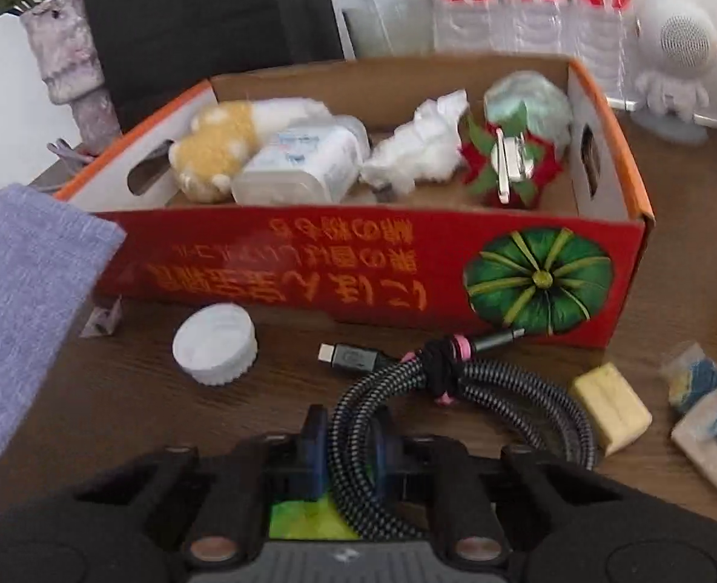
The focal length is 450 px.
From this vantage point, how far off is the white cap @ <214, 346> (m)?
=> Approx. 0.203 meters.
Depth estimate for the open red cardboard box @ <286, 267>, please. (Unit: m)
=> Approx. 0.201 meters.
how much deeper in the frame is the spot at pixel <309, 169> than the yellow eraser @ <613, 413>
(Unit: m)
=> Approx. 0.111 meters.
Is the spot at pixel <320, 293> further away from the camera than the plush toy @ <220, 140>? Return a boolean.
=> False
